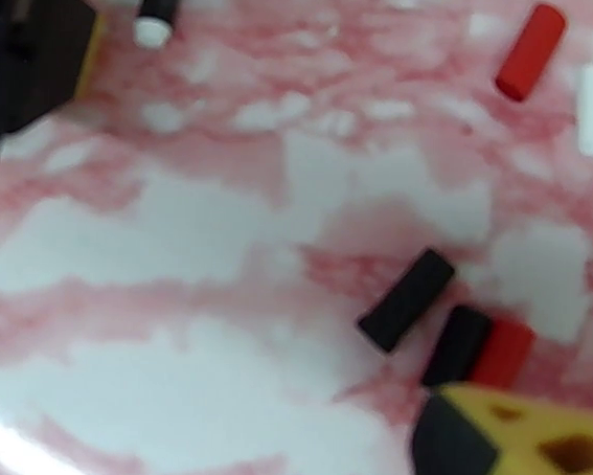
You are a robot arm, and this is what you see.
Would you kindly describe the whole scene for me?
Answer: A glossy white surface with blotchy pink and red patterning fills the view, with several small black, red and white pieces, mostly cylinders, lying on it. A black and a red cylinder lie side by side at the lower right, with another black one close by, and a red one is at the upper right. Yellow and black parts show at the lower right, and a dark part with a yellow edge is at the upper left.
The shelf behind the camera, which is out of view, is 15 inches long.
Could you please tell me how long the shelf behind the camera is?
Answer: The shelf behind the camera is 15 inches long.
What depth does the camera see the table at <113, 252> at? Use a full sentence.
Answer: Measured from the camera, the table at <113, 252> is 267 mm away.
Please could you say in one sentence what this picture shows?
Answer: The picture shows a slightly blurry close view of small black, red and white pieces on a patterned white and pink surface, with yellow and black parts at the edges.
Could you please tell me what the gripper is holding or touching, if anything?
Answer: The gripper doesn't appear to be holding anything, though it's hard to tell whether its yellow and black part at the lower right touches the small cylinders beside it.
